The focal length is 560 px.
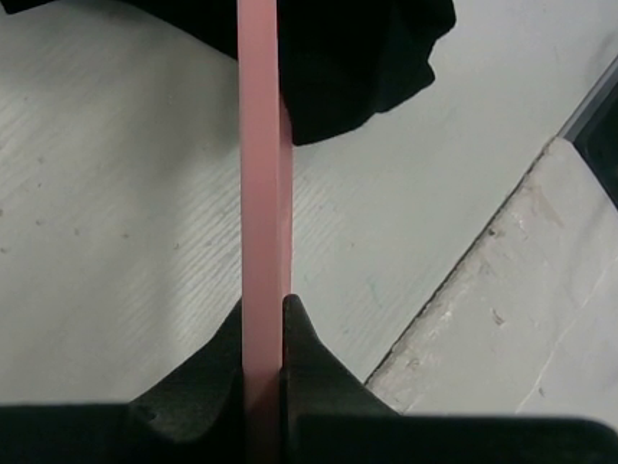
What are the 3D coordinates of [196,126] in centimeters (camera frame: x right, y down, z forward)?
(-5.4, -5.1, 26.9)

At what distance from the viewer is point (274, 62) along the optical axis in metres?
0.10

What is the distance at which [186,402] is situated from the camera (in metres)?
0.08

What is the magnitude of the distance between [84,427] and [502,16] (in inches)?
14.73

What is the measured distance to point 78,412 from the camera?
37 millimetres

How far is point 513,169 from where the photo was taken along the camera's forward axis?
1.157ft

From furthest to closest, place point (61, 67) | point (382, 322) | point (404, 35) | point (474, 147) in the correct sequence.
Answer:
1. point (474, 147)
2. point (382, 322)
3. point (61, 67)
4. point (404, 35)

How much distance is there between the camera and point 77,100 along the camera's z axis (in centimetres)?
24.7

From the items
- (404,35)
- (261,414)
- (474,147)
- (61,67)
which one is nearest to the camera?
(261,414)

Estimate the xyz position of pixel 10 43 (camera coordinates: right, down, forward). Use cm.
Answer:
(-12.7, -8.0, 23.6)

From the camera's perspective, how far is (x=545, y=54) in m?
0.37

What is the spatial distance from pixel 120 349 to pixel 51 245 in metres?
0.06

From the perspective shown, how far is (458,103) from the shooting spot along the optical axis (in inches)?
13.23

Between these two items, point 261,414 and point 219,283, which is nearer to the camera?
point 261,414

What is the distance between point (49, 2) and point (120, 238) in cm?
10.8

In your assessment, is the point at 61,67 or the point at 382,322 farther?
the point at 382,322

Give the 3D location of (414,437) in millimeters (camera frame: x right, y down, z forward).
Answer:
(7, 14, 37)

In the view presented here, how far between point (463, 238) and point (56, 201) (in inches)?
8.73

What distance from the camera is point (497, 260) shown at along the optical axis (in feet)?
1.11

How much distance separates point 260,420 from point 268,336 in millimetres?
13

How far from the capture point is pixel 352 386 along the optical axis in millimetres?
87

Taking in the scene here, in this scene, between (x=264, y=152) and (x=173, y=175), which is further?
(x=173, y=175)

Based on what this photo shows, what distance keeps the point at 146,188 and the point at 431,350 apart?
0.18m
